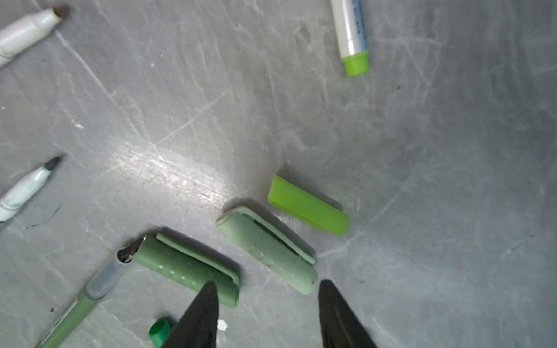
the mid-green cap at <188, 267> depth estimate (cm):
12.2
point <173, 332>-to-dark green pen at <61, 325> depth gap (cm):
6.3
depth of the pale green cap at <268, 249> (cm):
12.1
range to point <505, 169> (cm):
11.7
